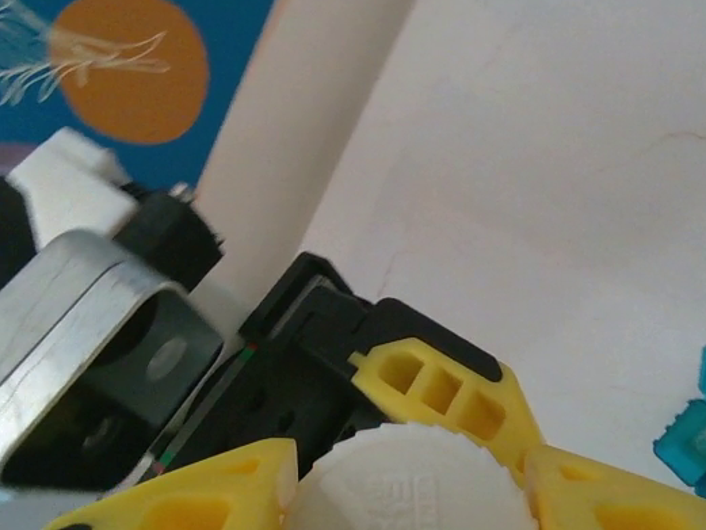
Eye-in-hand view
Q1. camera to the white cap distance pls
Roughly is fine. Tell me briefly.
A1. 73mm, roughly.

